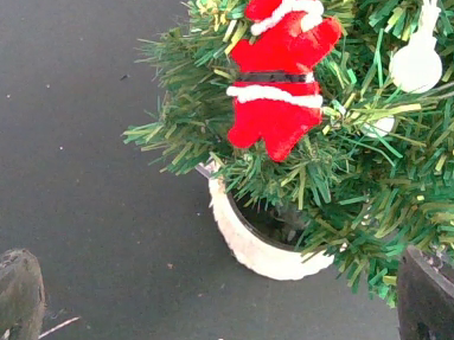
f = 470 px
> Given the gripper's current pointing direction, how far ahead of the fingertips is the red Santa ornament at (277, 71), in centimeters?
7 centimeters
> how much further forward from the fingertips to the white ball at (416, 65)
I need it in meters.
0.06 meters
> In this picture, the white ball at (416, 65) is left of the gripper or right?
right
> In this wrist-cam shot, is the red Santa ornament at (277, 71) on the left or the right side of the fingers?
right
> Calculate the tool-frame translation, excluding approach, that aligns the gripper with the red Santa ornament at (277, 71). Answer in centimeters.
right by 2 centimeters, up by 2 centimeters
